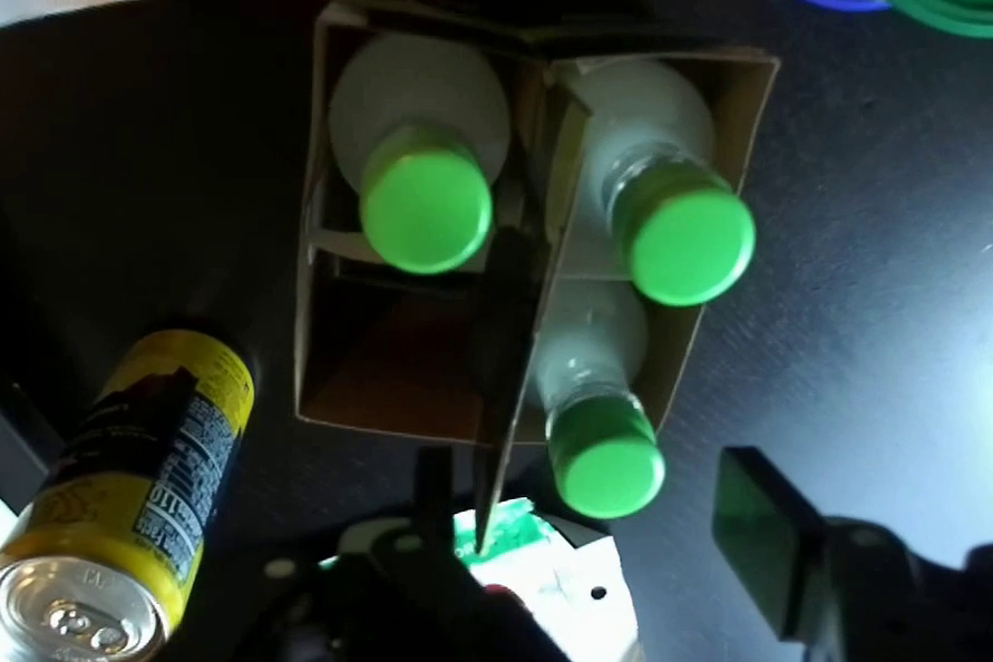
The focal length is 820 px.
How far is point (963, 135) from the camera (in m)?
0.317
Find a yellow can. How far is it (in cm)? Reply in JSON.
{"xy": [97, 561], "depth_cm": 23.4}
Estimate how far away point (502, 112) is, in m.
0.206
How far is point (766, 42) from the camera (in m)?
0.298
